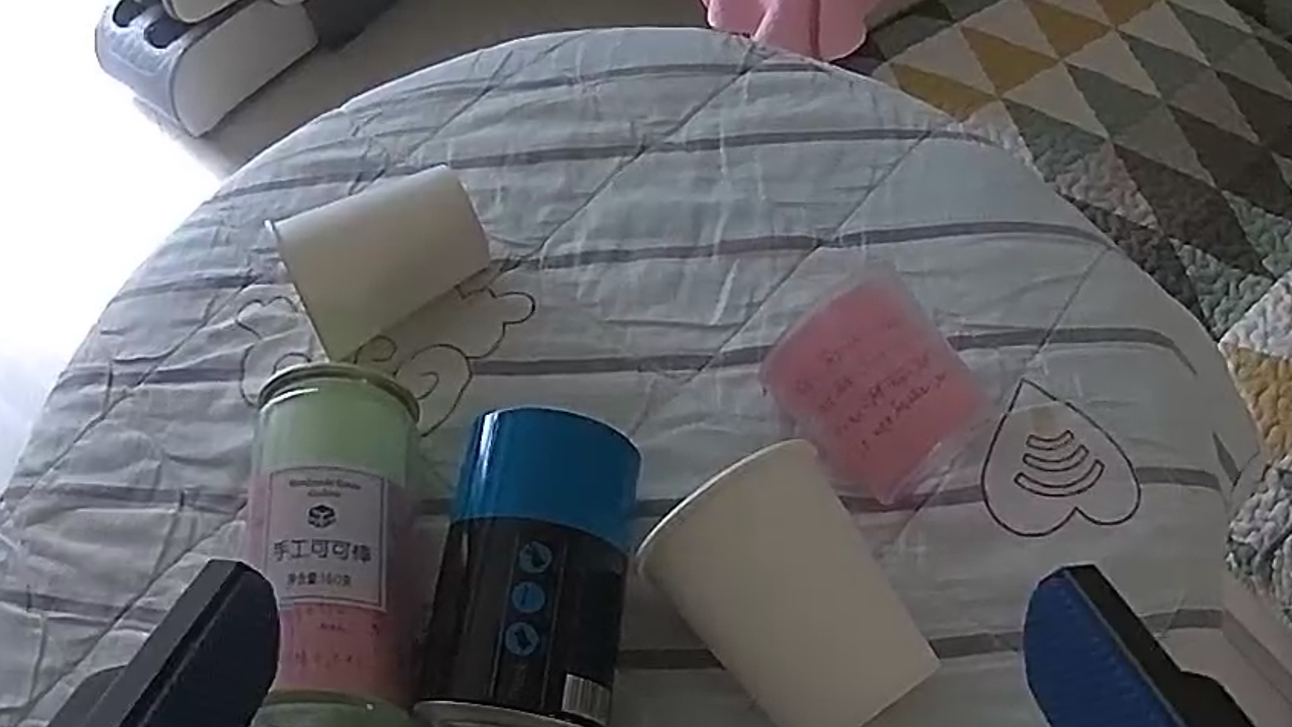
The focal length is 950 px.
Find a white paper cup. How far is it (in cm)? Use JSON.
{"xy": [766, 567], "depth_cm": 28.3}
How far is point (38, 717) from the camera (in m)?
0.34
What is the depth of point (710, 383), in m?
0.39
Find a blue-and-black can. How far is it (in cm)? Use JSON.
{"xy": [520, 643], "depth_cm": 28.0}
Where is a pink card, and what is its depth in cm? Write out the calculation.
Location: (869, 380)
Edge pixels: (812, 311), (933, 454)
Span in pixels = √((933 − 812)² + (454 − 311)²) = 187 px
True span ≈ 6.7 cm
Distance from the camera = focal length × true span ÷ span in pixels = 950 × 6.7 ÷ 187 = 34.0 cm
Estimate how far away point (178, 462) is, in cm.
41.0
